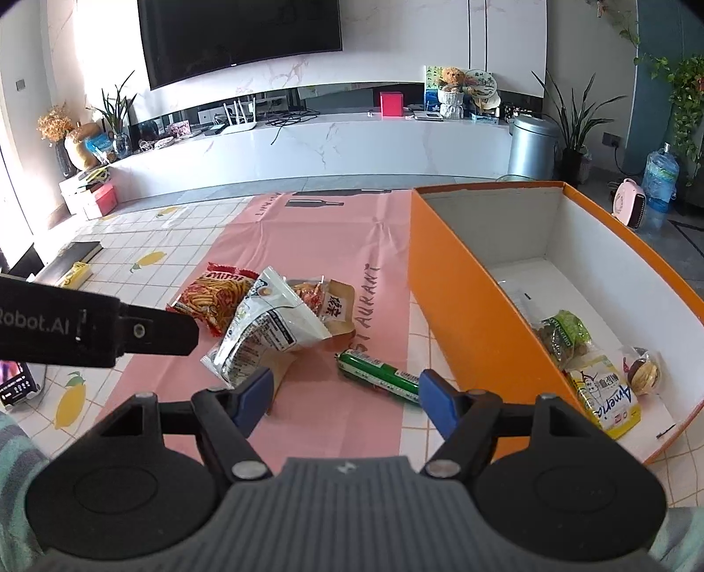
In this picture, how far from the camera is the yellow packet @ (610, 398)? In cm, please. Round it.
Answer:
22
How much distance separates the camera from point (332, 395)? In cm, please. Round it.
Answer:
27
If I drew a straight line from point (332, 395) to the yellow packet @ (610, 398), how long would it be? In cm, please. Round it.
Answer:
25
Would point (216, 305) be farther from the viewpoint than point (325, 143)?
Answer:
No
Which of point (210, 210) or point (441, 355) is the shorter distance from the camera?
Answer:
point (441, 355)
